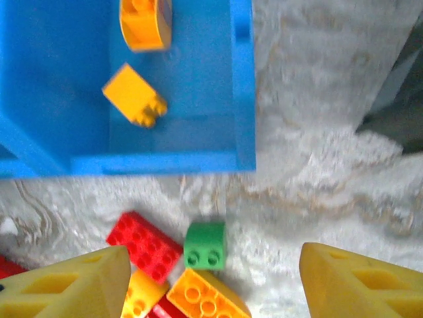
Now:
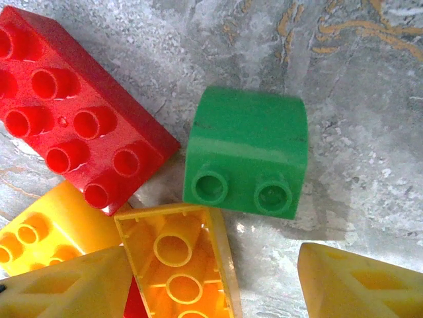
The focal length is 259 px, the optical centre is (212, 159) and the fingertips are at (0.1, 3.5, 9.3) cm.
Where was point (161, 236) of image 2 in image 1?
[186, 289]
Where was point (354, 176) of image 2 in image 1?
[255, 250]
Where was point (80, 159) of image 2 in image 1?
[149, 262]
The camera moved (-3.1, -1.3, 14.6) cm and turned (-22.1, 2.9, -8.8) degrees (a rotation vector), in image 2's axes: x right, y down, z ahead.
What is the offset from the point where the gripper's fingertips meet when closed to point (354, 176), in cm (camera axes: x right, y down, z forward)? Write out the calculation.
In image 1: (255, 250)
Lens distortion: small
Corrected for the turn = (255, 250) rotated by (22.1, -2.9, 8.8) degrees = (233, 151)
Shift in x = 233 - 354 = -121 px
Pixels from centre = 233 - 212 = 21 px
Depth = (focal length * move right - pixels from centre * move ahead) / shift = (259 * (-3.1) - 21 * 14.6) / (-121) = (-802.9 - 306.6) / (-121) = -1109.5 / (-121) = 9.2 cm
Right of the camera = (x - centre x) * depth / focal length = (354 - 212) * 9.2 / 259 = 5.0 cm
Down from the camera = (y - centre y) * depth / focal length = (176 - 159) * 9.2 / 259 = 0.6 cm
From the fingertips = (right, down, depth) - fingertips = (5.0, 0.6, 9.2) - (0.1, 3.5, 9.3) = (4.9, -2.9, -0.1) cm
Between the fingers? no
